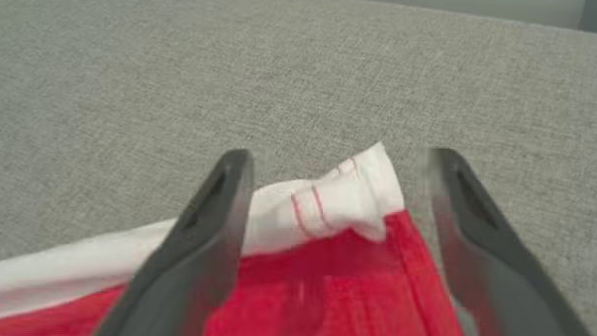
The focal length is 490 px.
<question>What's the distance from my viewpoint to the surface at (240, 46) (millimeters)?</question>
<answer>Approximately 236 millimeters.</answer>
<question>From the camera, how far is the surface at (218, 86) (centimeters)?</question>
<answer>Depth: 22.1 centimeters.</answer>
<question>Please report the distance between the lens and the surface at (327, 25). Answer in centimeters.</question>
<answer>23.3 centimeters or so.</answer>
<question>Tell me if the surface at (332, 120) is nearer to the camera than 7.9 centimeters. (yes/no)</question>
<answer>no</answer>
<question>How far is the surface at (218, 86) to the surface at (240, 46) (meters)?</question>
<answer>They're about 0.028 meters apart.</answer>
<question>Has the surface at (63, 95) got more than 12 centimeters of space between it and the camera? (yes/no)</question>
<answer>yes</answer>
